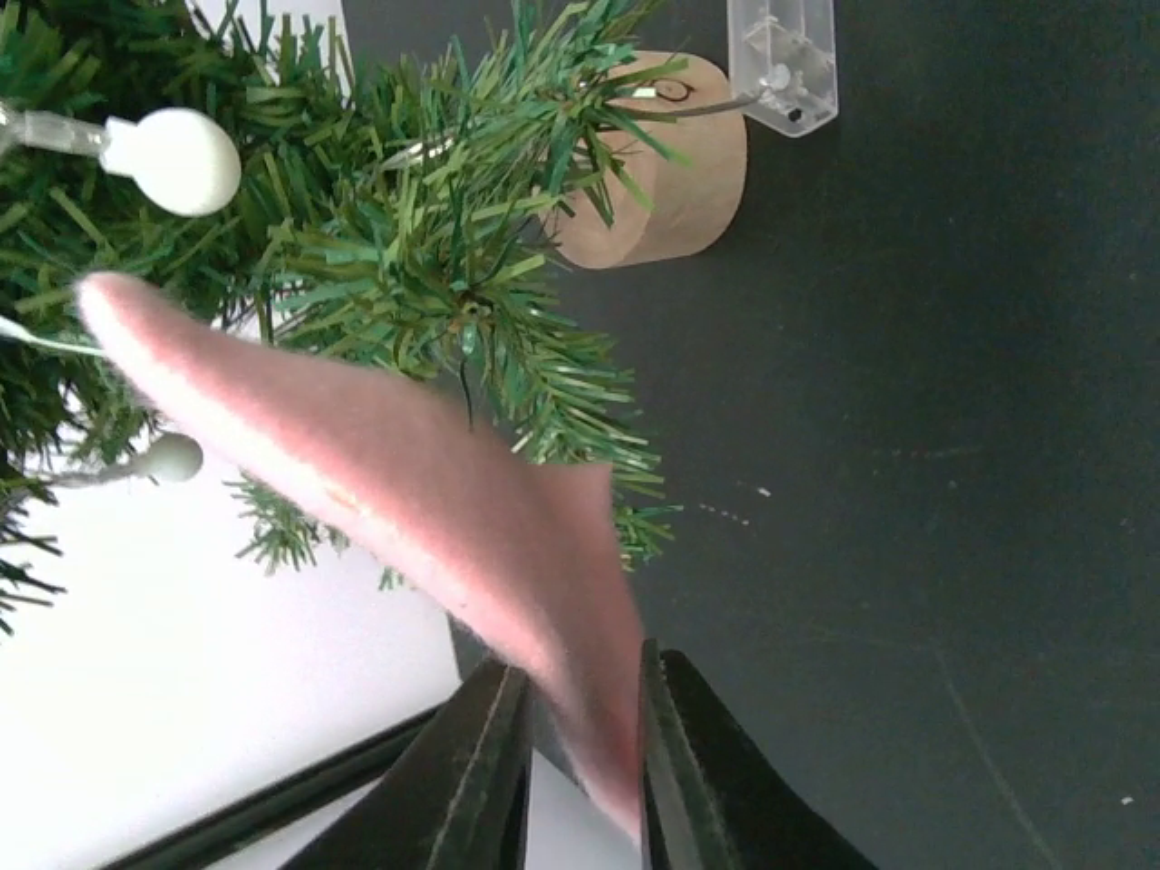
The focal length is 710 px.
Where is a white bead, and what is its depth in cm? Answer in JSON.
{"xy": [183, 162], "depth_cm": 10.6}
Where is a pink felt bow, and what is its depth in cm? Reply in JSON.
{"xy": [504, 539], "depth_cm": 9.2}
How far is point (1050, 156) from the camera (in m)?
0.195
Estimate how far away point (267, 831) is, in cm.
60.9
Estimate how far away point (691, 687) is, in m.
0.077
